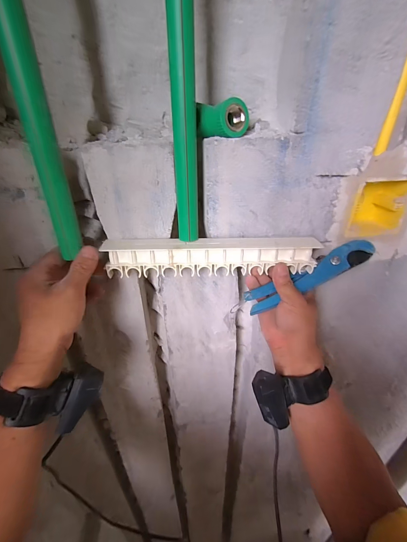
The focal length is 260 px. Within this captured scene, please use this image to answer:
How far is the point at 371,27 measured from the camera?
0.844ft

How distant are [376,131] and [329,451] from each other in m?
0.391

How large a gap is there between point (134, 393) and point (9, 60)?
0.490 m

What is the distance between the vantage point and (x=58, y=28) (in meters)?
0.300

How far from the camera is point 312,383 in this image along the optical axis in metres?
0.311

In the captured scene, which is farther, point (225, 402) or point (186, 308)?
point (225, 402)

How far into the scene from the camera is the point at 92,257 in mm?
290

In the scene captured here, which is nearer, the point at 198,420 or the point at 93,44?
the point at 93,44

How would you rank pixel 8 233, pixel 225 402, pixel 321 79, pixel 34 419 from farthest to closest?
pixel 225 402, pixel 8 233, pixel 321 79, pixel 34 419

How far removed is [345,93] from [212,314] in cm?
32.7

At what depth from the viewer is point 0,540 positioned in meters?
0.231

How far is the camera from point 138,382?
0.470 metres

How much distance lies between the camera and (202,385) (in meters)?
0.505

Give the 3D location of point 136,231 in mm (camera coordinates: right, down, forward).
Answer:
(-86, -50, 332)

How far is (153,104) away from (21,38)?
0.524 feet

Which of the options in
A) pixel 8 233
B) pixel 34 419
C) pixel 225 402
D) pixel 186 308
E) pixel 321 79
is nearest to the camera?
pixel 34 419

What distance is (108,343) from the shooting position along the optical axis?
41.8 centimetres

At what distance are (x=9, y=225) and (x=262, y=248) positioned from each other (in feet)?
1.009

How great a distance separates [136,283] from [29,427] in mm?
196

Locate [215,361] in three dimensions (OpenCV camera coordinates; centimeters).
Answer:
(2.3, 16.7, 47.0)

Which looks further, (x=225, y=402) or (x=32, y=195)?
(x=225, y=402)

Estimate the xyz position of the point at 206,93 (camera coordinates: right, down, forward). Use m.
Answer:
(0.003, -0.239, 0.352)

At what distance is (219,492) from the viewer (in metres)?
0.775
